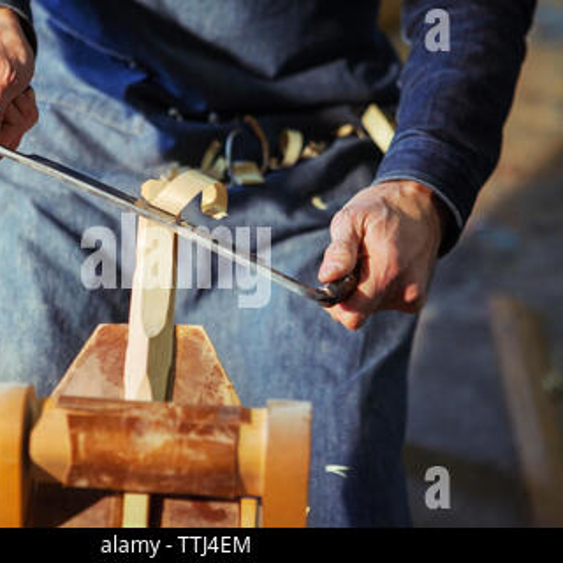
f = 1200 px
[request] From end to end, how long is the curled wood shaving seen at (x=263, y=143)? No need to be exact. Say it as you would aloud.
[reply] five centimetres
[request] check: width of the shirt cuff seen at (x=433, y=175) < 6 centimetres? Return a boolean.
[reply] false
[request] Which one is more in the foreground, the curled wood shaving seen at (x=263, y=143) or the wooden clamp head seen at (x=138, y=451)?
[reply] the wooden clamp head
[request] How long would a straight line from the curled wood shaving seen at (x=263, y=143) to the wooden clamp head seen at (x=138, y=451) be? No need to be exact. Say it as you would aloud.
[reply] forty-one centimetres
